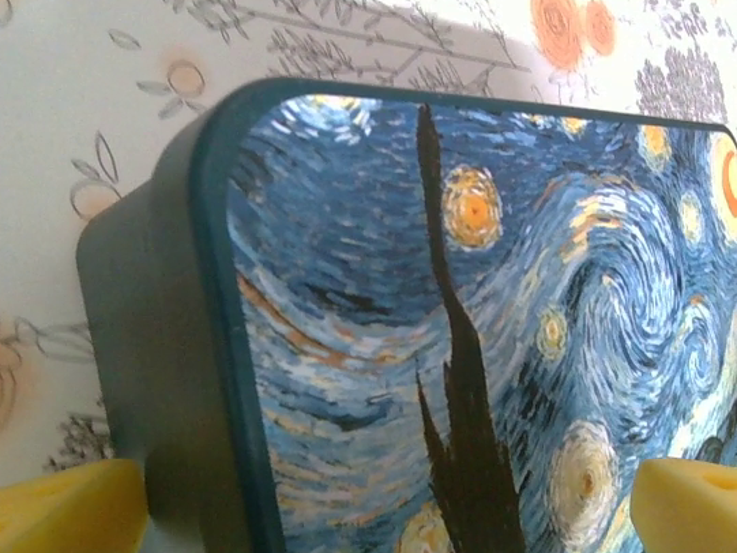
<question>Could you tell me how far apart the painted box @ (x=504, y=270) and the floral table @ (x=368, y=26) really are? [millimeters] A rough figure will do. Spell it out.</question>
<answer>One hundred eighteen millimetres.</answer>
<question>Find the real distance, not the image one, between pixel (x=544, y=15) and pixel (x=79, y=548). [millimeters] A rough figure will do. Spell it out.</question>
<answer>Two hundred forty-eight millimetres.</answer>
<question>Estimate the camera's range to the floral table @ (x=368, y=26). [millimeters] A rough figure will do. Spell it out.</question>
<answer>One hundred sixty-seven millimetres.</answer>
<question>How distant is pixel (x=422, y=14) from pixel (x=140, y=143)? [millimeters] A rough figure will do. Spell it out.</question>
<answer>One hundred ten millimetres.</answer>
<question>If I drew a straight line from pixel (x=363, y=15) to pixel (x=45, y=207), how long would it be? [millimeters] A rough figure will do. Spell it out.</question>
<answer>One hundred eight millimetres.</answer>
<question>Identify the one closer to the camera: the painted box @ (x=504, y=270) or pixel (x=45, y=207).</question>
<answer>The painted box @ (x=504, y=270).</answer>
